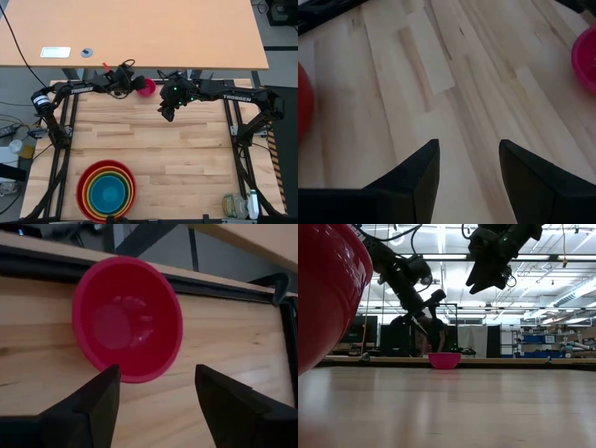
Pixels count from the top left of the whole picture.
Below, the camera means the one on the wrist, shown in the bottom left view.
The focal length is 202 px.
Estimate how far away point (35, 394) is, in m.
0.187
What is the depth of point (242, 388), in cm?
7.6
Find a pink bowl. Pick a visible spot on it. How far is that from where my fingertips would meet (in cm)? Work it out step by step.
Where the fingertips would meet: at (161, 373), depth ≈ 11.0 cm
Pink bowl: at (127, 317), depth ≈ 24.8 cm
Forward = object depth − fingertip depth = 24.8 − 11.0 = 13.8 cm
Right of the fingertips ≈ -2.8 cm
Down from the fingertips ≈ -4.4 cm
Total distance = √(forward² + right² + down²) = √(13.8² + (-2.8)² + (-4.4)²) = 14.8 cm
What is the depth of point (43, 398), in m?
0.190
